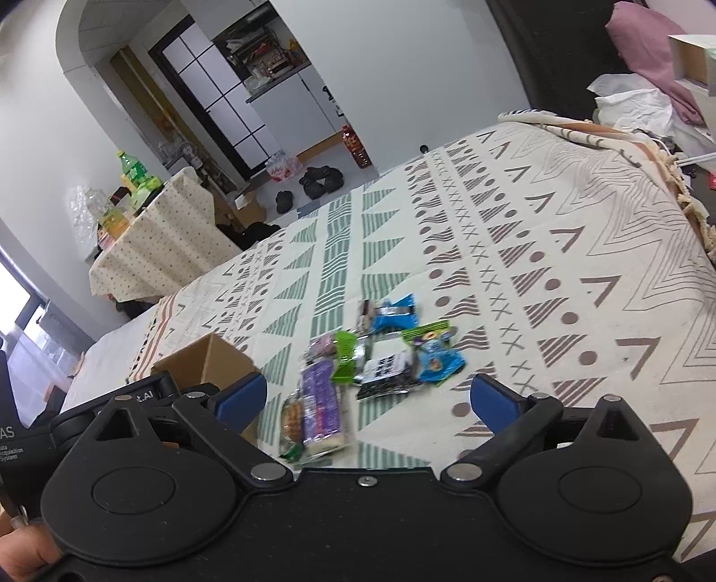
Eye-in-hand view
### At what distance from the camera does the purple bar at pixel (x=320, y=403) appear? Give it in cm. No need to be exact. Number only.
32

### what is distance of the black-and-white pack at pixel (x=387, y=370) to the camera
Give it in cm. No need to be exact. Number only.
31

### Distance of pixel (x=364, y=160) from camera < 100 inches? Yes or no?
yes

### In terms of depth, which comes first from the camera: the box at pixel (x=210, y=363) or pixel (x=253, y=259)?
box at pixel (x=210, y=363)

